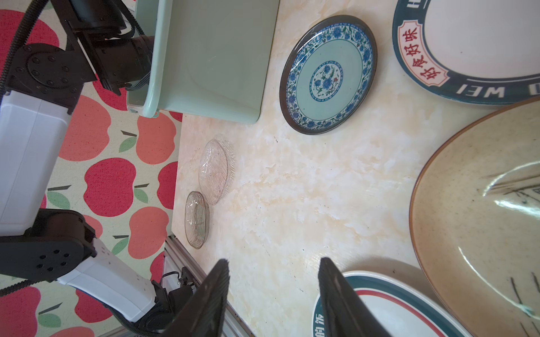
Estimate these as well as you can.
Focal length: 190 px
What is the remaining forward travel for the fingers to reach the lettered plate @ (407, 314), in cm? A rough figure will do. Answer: approximately 4 centimetres
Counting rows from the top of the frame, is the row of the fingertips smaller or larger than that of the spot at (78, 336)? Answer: smaller
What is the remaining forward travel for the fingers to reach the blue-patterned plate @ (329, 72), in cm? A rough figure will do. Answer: approximately 23 centimetres
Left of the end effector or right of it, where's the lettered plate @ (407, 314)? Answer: right
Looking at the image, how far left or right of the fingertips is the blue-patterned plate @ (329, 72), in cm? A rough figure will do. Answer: right: 8 centimetres
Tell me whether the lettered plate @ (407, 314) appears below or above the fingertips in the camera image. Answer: below
